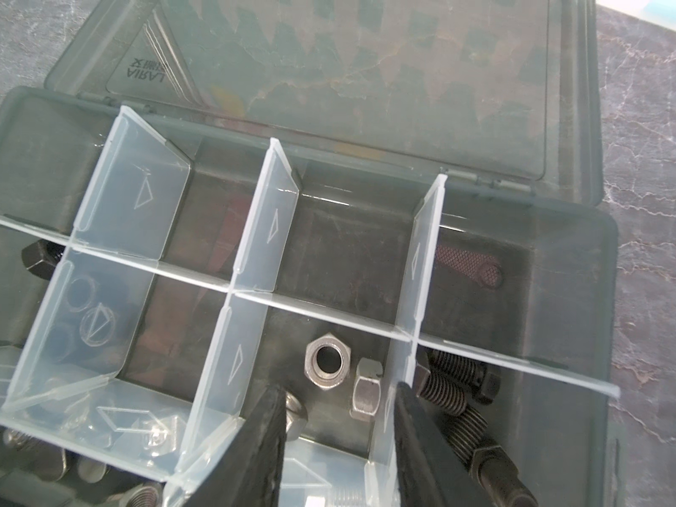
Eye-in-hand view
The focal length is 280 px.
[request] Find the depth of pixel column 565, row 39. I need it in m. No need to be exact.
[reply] 0.18
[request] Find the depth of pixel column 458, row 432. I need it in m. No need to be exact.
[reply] 0.14
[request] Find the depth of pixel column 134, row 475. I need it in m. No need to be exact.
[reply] 0.16
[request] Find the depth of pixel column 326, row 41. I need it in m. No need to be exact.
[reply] 0.20
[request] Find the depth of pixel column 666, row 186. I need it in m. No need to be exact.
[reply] 0.17
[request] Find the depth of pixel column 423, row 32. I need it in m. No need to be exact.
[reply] 0.19
